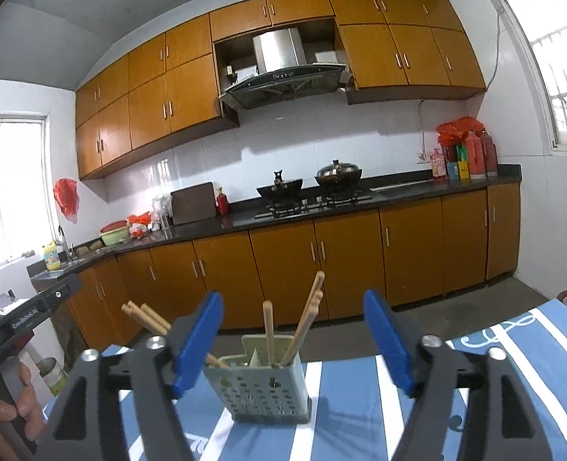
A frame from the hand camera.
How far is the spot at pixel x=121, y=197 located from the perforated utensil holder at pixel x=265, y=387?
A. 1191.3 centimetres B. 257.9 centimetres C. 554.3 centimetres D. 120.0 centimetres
B.
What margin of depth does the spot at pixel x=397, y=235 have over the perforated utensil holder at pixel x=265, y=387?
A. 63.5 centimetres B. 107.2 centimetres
B.
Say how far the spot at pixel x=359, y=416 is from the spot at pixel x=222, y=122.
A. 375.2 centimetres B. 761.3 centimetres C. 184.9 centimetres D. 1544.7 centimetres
C.
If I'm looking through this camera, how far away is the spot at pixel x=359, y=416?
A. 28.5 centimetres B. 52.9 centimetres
A.
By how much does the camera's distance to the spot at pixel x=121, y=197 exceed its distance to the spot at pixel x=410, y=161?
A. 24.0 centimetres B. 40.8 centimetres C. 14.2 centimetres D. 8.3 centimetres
B.
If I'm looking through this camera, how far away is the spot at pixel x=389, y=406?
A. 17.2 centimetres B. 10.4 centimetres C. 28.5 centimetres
C.
